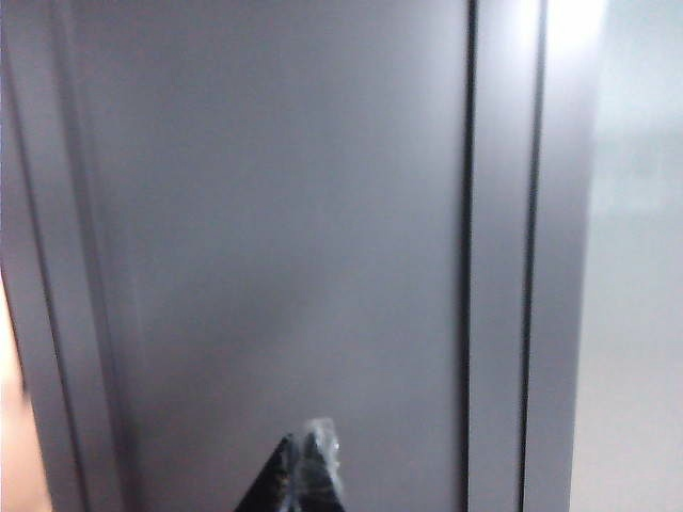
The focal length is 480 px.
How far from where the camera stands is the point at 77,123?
0.883 ft

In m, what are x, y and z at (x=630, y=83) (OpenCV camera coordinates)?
(0.160, -0.097, 0.276)

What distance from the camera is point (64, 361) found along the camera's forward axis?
0.297 meters

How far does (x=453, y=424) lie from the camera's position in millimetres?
286

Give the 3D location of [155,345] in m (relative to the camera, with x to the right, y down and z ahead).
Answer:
(-0.117, 0.055, 0.296)

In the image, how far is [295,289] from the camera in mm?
280

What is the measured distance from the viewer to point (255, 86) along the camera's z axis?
258 mm

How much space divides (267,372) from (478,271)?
0.453ft

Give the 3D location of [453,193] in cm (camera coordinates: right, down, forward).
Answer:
(5.6, -3.3, 25.9)

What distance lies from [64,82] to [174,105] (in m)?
0.061

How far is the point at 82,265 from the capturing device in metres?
0.282

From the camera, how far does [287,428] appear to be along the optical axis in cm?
30.0

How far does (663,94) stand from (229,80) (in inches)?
9.59

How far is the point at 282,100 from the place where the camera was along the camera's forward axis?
0.258 metres

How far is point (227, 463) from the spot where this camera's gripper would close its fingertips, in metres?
0.243

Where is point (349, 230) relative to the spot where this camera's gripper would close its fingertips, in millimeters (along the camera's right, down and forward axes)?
(10, -50, 174)

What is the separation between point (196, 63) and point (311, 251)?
0.117 m

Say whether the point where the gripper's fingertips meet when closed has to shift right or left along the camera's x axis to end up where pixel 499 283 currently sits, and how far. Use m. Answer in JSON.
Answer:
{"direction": "right", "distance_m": 0.090}

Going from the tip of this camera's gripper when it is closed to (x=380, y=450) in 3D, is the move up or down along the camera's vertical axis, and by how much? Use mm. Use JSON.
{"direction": "down", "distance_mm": 82}

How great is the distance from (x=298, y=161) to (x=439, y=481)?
21.0 centimetres

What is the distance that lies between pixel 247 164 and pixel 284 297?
0.256ft

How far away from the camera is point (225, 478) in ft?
1.022
